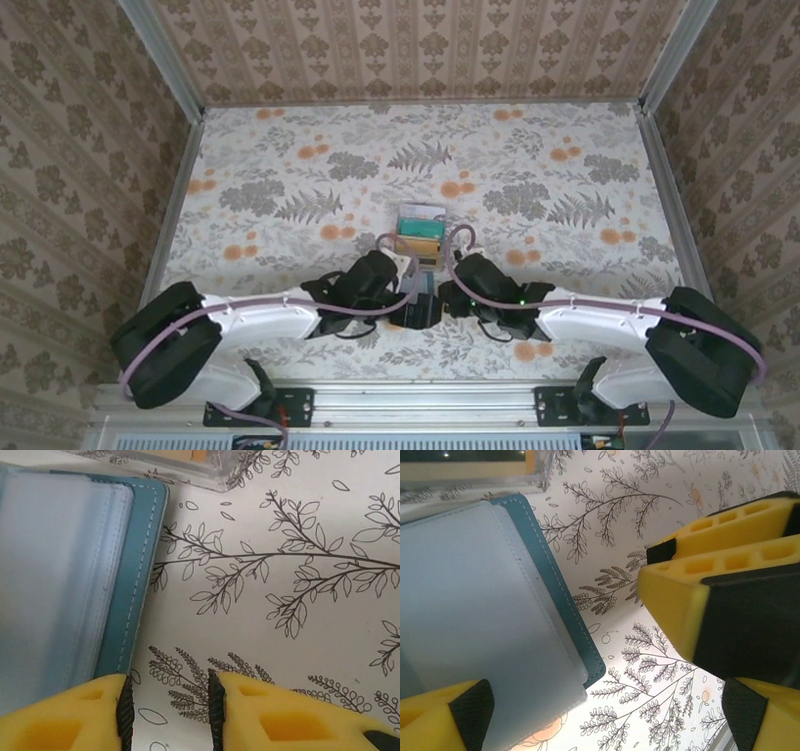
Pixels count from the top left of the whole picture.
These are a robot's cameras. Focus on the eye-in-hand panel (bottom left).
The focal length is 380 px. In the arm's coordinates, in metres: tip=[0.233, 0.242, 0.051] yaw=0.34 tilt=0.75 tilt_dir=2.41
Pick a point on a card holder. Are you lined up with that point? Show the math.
Card holder: at (46, 574)
Where the gripper would land if lowered straight down: (215, 672)
Error right in the image ≈ -0.060 m
Error up in the image ≈ 0.035 m
Image right, in the arm's axes = (cos(yaw), sin(yaw)) = (cos(0.34), sin(0.34)) = (0.943, 0.333)
Image up, in the arm's axes = (-sin(yaw), cos(yaw)) = (-0.333, 0.943)
Move = error right × image right + error up × image up = -0.060 × (0.943, 0.333) + 0.035 × (-0.333, 0.943) = (-0.068, 0.013) m
New position = tip + move = (0.233, 0.242) + (-0.068, 0.013) = (0.165, 0.255) m
Distance to move = √((-0.068)² + 0.013²) = 0.069 m
Lined up (within 0.02 m)? 0.069 ≥ 0.02, so no
